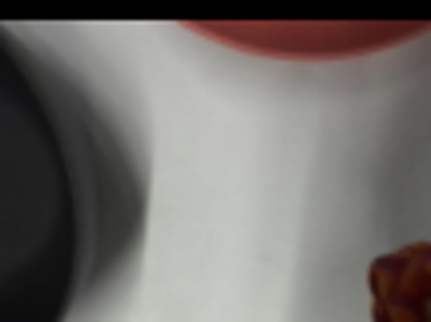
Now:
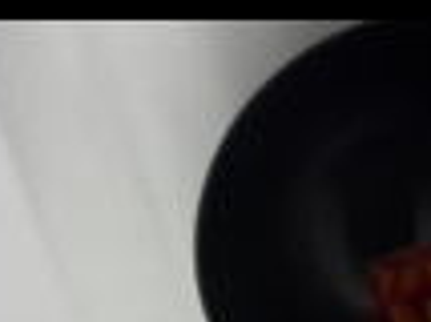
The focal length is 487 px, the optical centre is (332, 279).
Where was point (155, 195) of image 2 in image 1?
out of view
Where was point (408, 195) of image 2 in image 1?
out of view
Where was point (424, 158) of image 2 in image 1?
out of view
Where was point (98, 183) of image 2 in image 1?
out of view
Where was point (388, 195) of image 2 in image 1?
out of view
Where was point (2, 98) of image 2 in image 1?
out of view
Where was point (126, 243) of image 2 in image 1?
out of view
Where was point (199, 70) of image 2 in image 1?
out of view
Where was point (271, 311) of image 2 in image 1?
out of view
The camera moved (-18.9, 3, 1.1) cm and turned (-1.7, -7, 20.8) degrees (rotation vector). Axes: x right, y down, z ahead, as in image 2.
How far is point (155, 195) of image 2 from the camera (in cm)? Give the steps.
Match in image 1: out of view, so can't triangulate
Estimated depth: about 23.9 cm
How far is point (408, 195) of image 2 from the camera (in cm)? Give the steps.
Match in image 1: out of view, so can't triangulate
Estimated depth: about 23.2 cm
